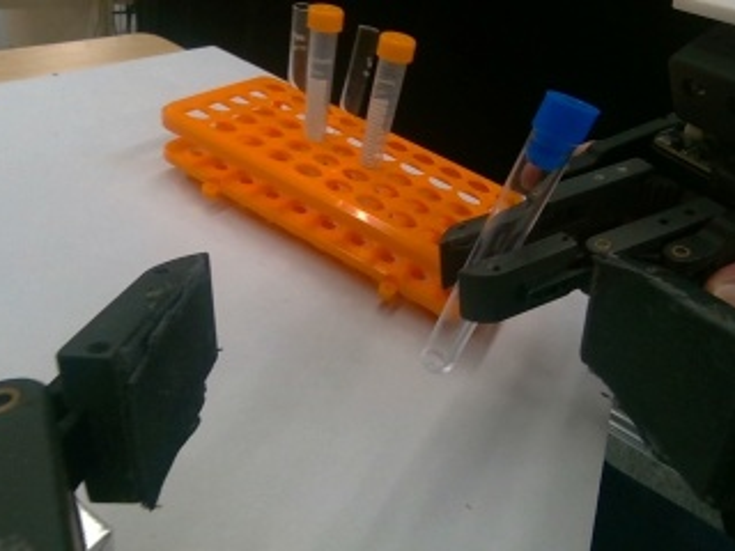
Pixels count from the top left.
Q: How far off is the point at <295, 177> from whoever took this picture? I need it in cm. Digits only.
A: 29.9
Q: The point at <522, 366> to the point at <279, 154>, how far? I need it in cm. Digits only.
A: 20.0
Q: i need the depth for the point at <279, 154>
I need it in cm. Digits only.
A: 32.0
Q: Please identify which of the point at <522, 366> and the point at <430, 88> is nearest the camera.
A: point at <522, 366>
Q: How far does the point at <437, 478> lie from the point of view of this shot? I need it in cm. Digits only.
A: 22.9
